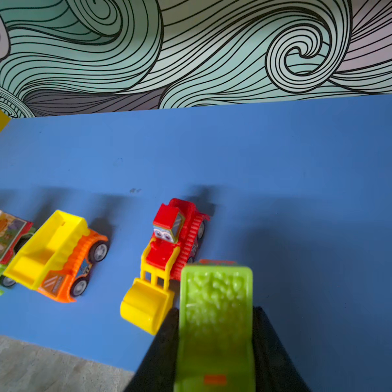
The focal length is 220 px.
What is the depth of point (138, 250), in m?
0.154
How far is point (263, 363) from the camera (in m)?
0.068
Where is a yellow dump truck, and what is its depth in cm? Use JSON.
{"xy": [56, 254], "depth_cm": 13.1}
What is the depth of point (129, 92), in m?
0.426
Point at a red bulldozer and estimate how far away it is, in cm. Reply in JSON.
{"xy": [167, 244], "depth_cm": 13.1}
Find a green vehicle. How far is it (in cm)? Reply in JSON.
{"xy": [215, 289], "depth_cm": 7.6}
